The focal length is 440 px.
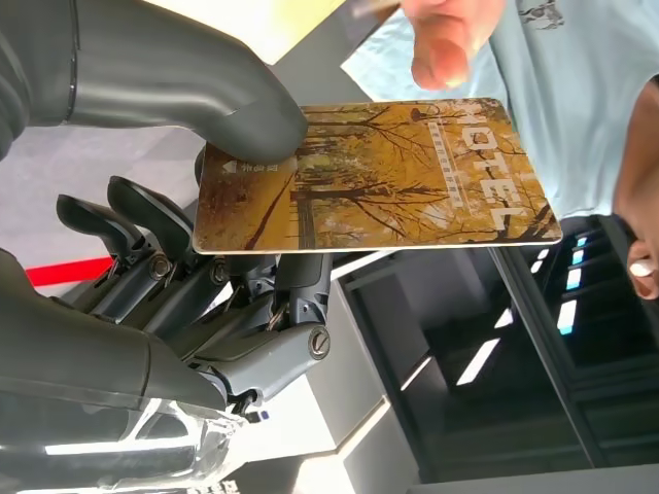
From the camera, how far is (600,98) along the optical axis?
1.541 ft

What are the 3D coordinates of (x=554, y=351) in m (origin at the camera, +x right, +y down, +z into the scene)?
(1.307, 0.612, 2.702)

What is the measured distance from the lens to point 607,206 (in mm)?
494

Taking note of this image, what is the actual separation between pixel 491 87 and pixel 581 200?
0.156 m

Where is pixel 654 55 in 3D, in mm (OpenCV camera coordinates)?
(337, -200, 496)

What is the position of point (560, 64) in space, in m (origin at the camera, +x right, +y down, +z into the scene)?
(0.226, -0.180, 0.459)

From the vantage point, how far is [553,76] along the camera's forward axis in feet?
1.496

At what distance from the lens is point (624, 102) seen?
474mm

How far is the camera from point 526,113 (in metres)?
0.446

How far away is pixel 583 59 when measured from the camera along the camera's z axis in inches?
18.45

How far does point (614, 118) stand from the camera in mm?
471

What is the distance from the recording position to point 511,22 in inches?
16.89

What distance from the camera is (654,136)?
45.5cm
